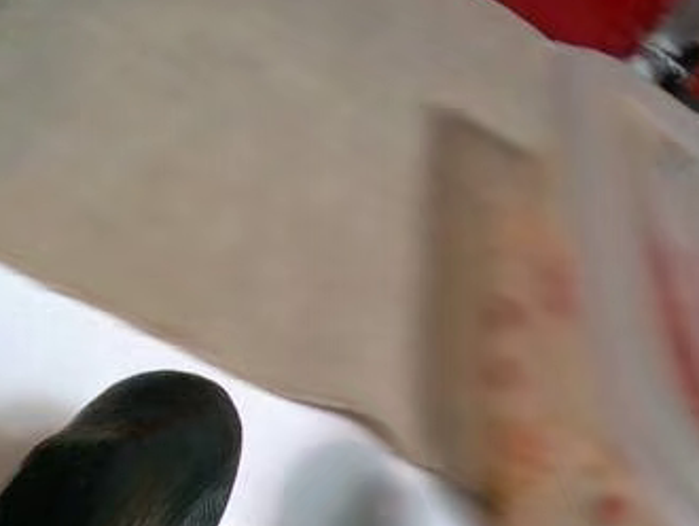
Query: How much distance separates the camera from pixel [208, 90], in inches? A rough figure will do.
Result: 10 in
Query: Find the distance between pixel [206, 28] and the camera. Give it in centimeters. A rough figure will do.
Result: 28 cm
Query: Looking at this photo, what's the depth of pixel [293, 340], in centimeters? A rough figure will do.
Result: 20 cm
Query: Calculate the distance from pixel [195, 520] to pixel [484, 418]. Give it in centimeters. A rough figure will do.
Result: 13 cm
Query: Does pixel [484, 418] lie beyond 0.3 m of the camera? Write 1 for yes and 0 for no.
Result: 0
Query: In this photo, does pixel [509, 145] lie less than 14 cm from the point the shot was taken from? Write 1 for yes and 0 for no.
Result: 0
